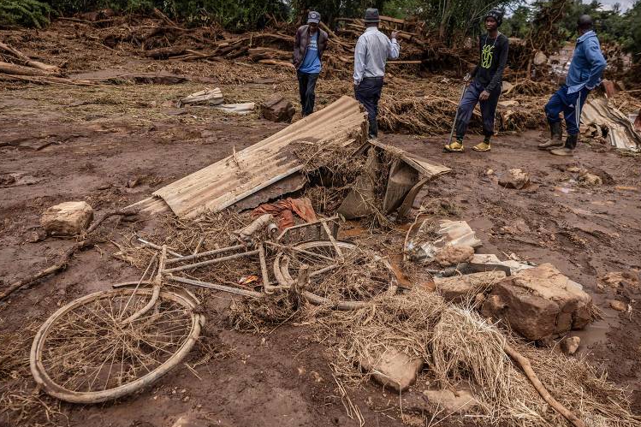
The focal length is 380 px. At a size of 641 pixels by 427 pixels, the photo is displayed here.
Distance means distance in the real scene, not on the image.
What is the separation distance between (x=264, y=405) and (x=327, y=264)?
1348mm

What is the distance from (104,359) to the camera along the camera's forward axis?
259 centimetres

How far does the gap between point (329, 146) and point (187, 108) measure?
225 inches

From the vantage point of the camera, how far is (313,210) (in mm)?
4410

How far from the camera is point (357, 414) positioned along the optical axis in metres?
2.34

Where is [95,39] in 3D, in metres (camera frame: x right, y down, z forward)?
(-8.81, -6.80, 15.00)

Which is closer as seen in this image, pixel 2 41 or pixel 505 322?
pixel 505 322

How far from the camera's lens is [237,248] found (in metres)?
3.38

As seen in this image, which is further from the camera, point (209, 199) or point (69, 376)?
point (209, 199)

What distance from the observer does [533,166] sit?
6.87 m

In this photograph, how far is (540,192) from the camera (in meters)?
5.72

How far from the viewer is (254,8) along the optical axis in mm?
18174

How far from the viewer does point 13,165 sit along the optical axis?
549cm

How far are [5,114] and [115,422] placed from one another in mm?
8026

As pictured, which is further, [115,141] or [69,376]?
[115,141]

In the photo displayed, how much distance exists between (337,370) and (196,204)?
8.31ft

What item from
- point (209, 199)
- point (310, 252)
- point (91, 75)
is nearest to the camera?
point (310, 252)

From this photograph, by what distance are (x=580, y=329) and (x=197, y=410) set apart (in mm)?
2928

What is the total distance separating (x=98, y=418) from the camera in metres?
2.21

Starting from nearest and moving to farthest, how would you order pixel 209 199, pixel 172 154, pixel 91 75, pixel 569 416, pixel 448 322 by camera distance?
pixel 569 416, pixel 448 322, pixel 209 199, pixel 172 154, pixel 91 75

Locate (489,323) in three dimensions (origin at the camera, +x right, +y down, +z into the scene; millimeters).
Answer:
(1265, 829, 2882)

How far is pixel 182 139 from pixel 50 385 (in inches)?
217

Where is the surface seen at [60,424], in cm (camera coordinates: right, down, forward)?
(-147, 120, 216)
